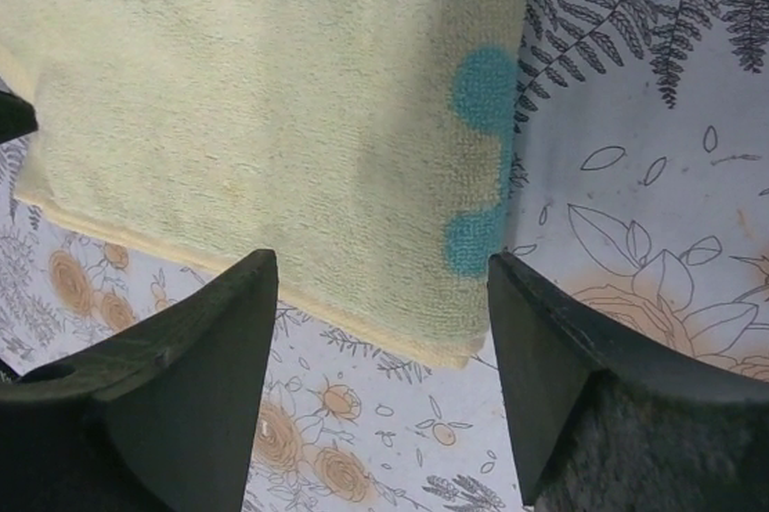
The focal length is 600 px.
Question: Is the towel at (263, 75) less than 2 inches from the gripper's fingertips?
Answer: No

